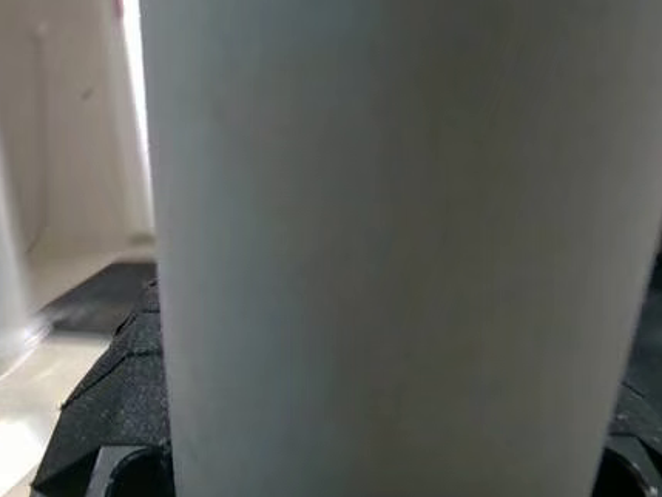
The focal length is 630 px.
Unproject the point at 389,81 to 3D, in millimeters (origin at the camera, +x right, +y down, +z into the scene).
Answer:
(4, -12, 42)

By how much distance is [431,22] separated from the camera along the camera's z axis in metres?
0.041

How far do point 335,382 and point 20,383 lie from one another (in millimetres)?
484

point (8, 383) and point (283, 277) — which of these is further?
point (8, 383)

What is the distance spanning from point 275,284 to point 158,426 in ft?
0.079

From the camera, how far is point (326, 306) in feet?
0.165

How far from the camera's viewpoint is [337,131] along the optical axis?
0.145 feet

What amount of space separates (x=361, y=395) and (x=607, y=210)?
0.024 m

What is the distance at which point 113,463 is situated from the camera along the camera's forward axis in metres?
0.060

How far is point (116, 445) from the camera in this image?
6.2cm

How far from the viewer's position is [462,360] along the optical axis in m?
0.053

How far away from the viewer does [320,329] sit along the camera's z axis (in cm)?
5.1

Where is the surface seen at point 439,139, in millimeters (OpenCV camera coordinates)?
(7, -8, 44)

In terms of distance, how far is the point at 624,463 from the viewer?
69 millimetres

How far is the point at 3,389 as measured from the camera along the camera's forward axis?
45.5 centimetres

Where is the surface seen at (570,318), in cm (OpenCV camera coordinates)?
(1.9, 0.6, 5.3)

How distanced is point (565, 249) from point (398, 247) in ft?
0.043

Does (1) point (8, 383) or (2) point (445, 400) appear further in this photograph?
(1) point (8, 383)

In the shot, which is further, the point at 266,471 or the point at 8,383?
the point at 8,383
